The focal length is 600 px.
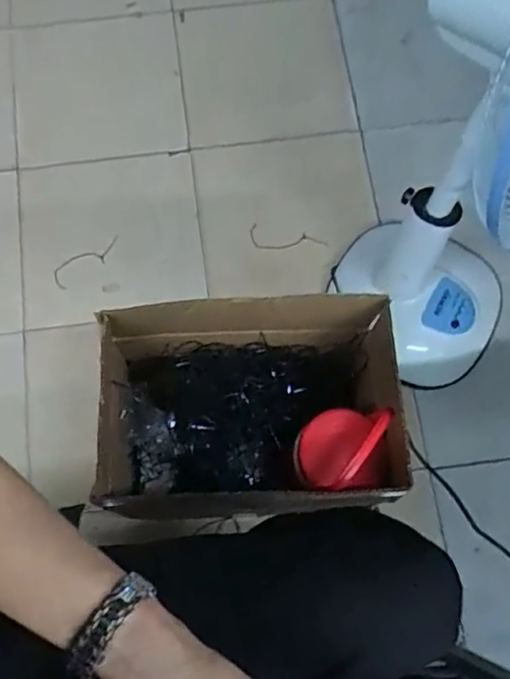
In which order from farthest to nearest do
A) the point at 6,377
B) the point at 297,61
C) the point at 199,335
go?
the point at 297,61
the point at 6,377
the point at 199,335

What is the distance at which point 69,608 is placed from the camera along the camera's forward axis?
27.9 centimetres

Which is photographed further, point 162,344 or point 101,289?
point 101,289

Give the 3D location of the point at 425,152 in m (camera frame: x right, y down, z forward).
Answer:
(0.378, -0.409, 1.398)

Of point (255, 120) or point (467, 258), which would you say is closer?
point (467, 258)

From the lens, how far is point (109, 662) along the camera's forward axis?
10.94 inches

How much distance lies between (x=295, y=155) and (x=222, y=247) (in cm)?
29.2

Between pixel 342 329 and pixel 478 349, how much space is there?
0.37 metres

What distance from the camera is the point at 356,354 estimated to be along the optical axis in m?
1.07

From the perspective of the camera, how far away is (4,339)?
50.92 inches

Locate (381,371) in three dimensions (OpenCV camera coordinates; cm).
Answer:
(21.8, 5.8, 105.1)

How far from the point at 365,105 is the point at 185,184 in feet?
1.53

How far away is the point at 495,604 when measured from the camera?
3.560ft

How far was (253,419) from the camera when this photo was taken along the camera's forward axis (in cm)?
108.0

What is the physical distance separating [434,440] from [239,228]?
2.030ft

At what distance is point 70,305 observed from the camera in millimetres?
1384

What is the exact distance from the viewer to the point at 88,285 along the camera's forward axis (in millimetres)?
1369

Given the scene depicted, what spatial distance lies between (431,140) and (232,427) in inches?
31.73

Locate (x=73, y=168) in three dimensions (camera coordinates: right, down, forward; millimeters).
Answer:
(-462, -428, 1586)

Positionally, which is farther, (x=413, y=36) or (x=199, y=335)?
(x=413, y=36)

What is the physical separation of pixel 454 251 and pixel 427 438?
0.37m

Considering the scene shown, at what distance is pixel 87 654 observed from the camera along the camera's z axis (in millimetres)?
276

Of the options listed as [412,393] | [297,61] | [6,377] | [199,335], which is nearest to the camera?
[199,335]
